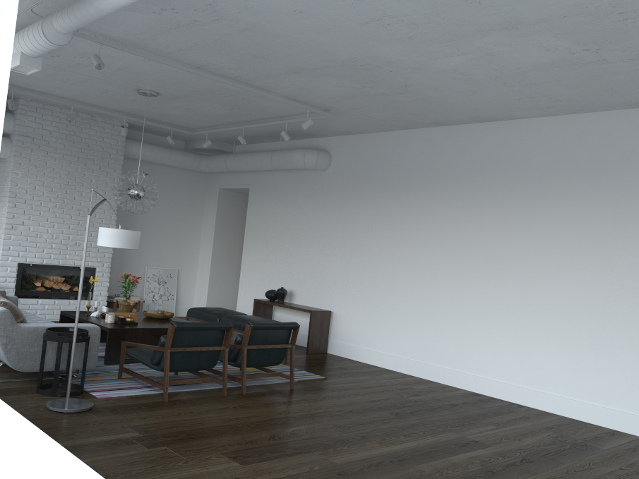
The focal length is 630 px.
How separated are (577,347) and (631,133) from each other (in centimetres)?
226

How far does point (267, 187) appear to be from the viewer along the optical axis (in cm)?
1055

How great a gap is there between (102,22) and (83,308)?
18.3ft

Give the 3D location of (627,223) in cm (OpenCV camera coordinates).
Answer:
(309, -16, 626)

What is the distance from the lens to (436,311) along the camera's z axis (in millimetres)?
7845

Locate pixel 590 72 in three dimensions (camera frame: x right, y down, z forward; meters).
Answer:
(2.34, -1.44, 5.36)

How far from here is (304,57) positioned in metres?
5.80

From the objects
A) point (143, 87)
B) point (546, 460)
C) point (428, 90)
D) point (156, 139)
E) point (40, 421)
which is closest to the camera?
point (40, 421)

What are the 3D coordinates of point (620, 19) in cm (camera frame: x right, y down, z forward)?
(205, -150, 423)

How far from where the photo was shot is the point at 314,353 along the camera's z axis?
29.3ft

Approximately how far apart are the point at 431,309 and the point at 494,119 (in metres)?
2.46

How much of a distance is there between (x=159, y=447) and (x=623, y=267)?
4717 millimetres

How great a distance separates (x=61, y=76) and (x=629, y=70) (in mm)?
6178

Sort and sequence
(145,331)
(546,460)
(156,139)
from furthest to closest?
(156,139) > (145,331) > (546,460)

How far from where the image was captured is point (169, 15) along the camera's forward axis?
5.09 metres

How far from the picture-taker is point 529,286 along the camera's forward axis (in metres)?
6.96

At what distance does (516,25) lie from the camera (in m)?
4.53

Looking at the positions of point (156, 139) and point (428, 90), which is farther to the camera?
point (156, 139)

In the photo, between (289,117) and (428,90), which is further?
(289,117)

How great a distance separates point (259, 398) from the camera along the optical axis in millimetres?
5970

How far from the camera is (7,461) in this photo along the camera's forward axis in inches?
86.3

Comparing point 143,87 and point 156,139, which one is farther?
point 156,139

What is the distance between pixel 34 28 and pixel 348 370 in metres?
5.25
